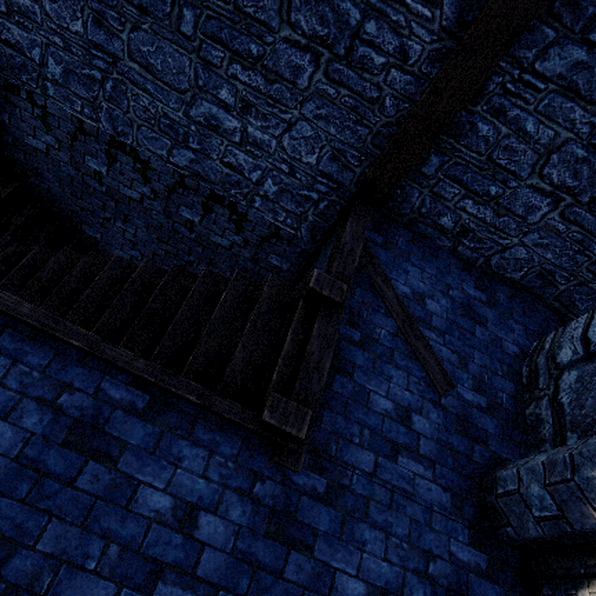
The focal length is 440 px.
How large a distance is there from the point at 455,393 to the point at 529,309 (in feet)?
6.81

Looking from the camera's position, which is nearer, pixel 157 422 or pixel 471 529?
pixel 157 422

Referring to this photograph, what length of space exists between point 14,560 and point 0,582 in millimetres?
112

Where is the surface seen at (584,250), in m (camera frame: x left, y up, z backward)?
(-3.31, 0.54, -5.32)

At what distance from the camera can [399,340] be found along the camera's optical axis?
457cm

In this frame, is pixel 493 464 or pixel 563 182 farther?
pixel 563 182

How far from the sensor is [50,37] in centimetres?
510

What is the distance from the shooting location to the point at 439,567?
3410mm

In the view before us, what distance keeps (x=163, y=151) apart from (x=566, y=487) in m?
5.62

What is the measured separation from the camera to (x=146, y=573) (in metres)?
2.61

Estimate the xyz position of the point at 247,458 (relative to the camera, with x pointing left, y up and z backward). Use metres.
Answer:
(0.38, -1.20, -3.25)

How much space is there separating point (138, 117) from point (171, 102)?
22.7 inches

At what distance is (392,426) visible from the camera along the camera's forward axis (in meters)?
3.94

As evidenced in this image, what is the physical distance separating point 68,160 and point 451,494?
6.53 m

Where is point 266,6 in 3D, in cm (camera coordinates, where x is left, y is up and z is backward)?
(31, 280, -432)

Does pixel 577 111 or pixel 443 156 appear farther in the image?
pixel 443 156

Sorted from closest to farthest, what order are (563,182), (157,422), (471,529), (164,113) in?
(157,422)
(471,529)
(563,182)
(164,113)

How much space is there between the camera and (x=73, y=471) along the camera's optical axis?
273cm

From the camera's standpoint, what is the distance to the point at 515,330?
5.45 metres

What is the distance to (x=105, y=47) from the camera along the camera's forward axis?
5.02m

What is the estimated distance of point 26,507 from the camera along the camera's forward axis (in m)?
2.53

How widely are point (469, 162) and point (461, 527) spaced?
11.9 feet

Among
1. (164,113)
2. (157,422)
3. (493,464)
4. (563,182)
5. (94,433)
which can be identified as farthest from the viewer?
(164,113)
